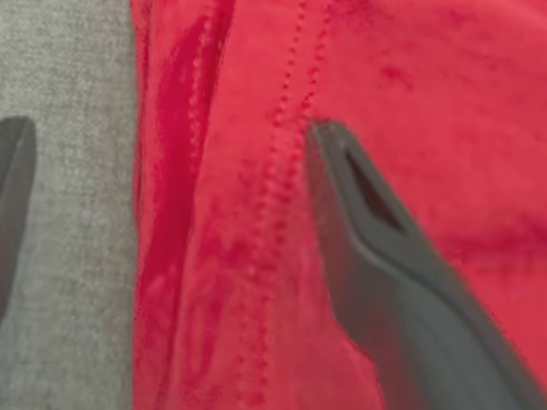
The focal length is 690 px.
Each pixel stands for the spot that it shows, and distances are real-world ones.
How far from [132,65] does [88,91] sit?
0.010m

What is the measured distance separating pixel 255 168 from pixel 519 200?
48 millimetres

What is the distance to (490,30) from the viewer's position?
0.134 metres

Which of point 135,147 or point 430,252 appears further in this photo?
point 135,147

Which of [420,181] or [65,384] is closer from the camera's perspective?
[65,384]

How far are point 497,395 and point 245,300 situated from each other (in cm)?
4.6

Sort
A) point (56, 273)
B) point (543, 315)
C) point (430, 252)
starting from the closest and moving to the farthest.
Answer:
point (430, 252) → point (56, 273) → point (543, 315)

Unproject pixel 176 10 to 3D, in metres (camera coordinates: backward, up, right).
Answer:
(-0.126, 0.037, -0.018)

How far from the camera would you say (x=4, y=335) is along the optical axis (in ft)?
0.347

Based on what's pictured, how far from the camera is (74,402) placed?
0.106 metres

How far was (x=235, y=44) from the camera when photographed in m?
0.124

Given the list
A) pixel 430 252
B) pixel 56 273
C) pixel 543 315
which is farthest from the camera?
pixel 543 315

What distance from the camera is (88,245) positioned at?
0.113 metres

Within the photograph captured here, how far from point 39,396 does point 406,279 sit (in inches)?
2.31

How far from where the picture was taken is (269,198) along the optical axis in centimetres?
11.6

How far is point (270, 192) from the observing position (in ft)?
0.382

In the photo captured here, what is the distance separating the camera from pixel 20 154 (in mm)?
92

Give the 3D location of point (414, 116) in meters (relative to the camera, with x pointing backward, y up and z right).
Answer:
(-0.131, 0.016, 0.025)

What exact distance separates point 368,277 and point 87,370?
0.049 meters

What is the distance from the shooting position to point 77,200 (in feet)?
0.377

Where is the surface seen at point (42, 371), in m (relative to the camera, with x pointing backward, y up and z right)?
(-0.106, -0.026, -0.036)
